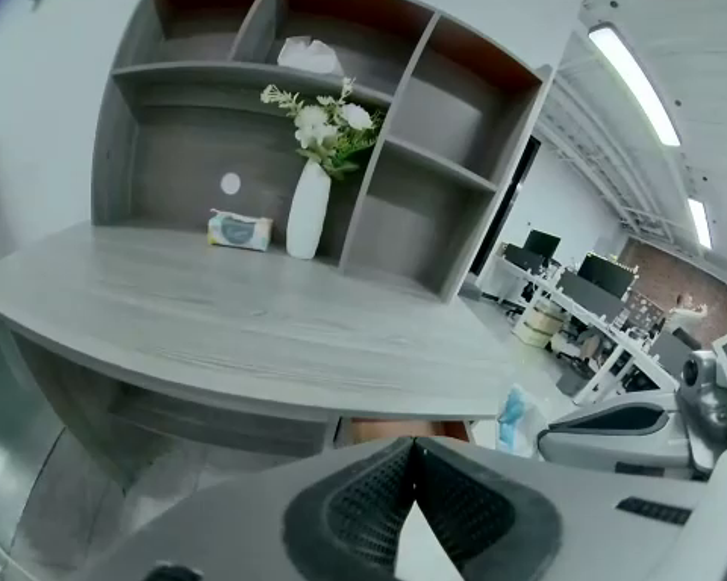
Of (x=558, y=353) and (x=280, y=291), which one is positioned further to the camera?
(x=558, y=353)

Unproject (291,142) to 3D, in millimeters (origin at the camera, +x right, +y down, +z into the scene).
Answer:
(-164, -324, 477)

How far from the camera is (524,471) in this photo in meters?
0.044

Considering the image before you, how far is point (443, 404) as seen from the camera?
206mm

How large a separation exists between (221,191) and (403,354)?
0.546m

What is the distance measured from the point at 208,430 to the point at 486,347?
0.696m

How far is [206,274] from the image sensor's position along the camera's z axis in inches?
13.03

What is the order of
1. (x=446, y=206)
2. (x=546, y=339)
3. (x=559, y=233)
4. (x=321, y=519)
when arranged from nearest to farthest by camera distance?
1. (x=321, y=519)
2. (x=446, y=206)
3. (x=546, y=339)
4. (x=559, y=233)

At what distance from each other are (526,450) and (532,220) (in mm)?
3873

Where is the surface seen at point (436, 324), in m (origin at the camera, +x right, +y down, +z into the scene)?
(0.127, 0.058, 0.381)

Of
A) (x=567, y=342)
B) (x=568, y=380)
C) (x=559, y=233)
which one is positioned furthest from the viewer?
(x=559, y=233)

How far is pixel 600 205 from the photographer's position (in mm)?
2650

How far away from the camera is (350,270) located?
1.692 ft

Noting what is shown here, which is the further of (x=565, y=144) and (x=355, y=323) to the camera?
(x=565, y=144)

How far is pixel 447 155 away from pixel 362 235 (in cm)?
27.2

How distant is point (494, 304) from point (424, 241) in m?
3.269

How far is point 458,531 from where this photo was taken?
49 millimetres

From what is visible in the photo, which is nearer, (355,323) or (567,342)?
(355,323)

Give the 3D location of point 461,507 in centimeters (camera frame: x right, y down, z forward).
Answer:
(3.0, 7.2, 5.1)

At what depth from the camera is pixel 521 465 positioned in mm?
48

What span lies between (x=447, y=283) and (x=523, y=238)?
3415 mm

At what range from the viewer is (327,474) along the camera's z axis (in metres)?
0.059

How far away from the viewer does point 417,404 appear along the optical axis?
199 mm
